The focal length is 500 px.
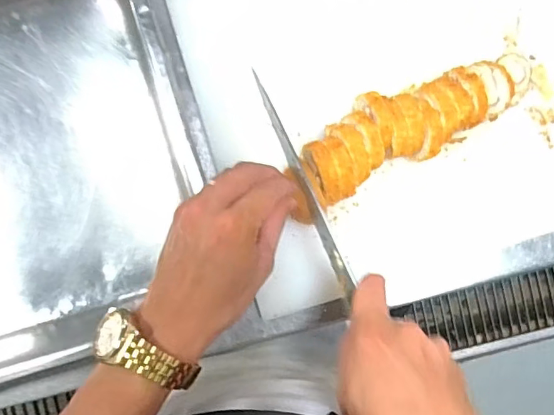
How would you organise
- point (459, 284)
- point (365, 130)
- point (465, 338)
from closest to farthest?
point (365, 130)
point (459, 284)
point (465, 338)

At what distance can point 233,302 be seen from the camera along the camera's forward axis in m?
0.347

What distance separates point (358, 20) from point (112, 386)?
0.355 m

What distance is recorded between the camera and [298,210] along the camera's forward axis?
411 millimetres

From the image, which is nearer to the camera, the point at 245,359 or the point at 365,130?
the point at 365,130

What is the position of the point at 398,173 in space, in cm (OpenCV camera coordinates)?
(11.1, -3.1, 44.2)

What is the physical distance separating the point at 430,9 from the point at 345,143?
0.157 metres

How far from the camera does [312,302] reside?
44.2 centimetres

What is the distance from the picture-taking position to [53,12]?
1.513 ft

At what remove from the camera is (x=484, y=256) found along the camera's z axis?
448 mm

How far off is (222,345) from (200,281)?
148 millimetres

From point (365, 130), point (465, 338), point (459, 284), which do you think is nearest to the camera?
point (365, 130)

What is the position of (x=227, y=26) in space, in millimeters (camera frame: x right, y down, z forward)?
(-41, -157, 451)

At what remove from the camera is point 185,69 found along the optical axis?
0.456 m

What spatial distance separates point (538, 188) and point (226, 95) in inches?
11.74

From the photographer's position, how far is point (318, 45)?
45.3cm

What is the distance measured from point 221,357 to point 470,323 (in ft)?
3.551

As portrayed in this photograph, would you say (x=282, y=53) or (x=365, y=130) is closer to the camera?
(x=365, y=130)

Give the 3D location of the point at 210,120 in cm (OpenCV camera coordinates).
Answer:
(-5.6, -7.6, 45.2)

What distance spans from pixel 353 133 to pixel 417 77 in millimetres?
97

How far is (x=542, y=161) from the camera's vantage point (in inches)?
17.23

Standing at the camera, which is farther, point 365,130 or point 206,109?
point 206,109

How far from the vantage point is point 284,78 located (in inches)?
17.81
